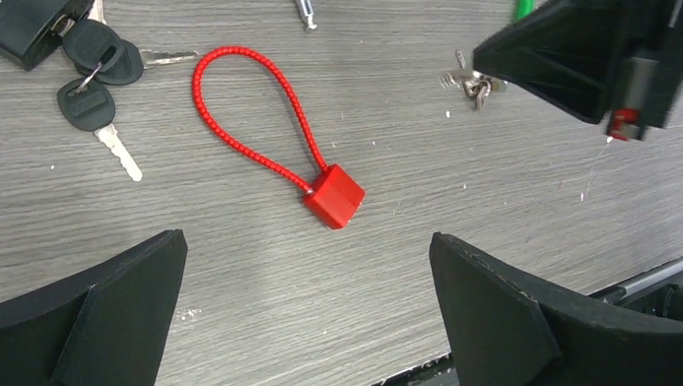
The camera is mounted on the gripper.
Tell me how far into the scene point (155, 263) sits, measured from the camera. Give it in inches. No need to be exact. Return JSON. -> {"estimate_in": 5}
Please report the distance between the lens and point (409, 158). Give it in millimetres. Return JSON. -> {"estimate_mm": 339}
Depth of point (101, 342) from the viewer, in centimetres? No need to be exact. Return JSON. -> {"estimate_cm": 9}
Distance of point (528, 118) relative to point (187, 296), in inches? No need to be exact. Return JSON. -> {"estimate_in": 13}
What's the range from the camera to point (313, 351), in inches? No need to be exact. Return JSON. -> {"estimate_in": 11}
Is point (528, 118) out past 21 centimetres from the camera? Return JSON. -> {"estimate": true}
